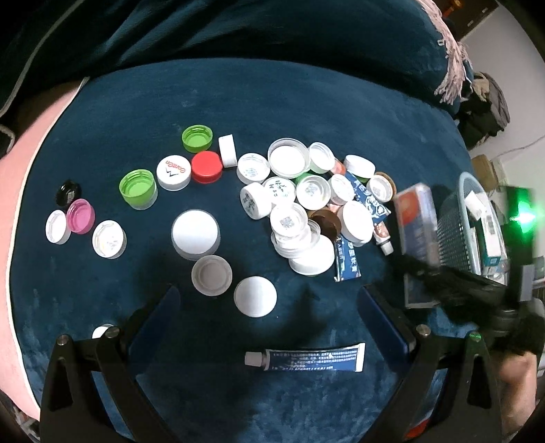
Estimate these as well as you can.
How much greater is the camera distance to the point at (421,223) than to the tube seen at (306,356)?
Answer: 4.1 centimeters
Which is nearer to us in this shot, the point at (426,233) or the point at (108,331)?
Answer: the point at (108,331)
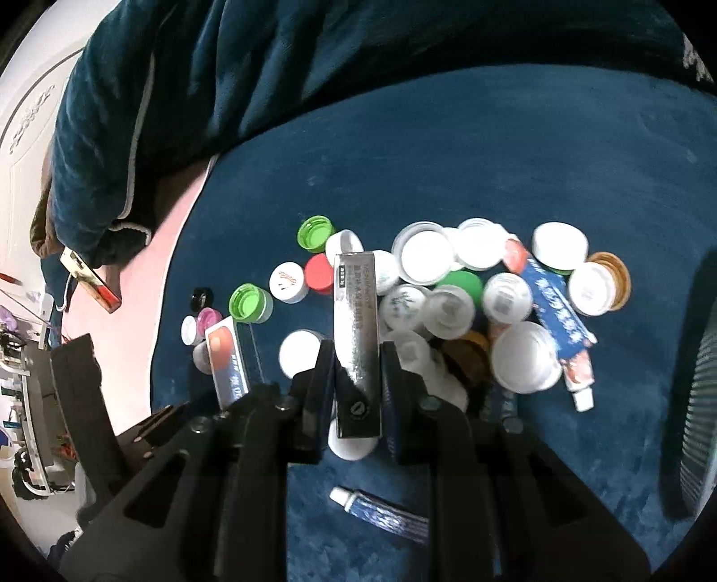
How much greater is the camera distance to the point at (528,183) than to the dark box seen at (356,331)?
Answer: 6.0 centimeters
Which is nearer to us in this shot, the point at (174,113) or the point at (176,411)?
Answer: the point at (176,411)
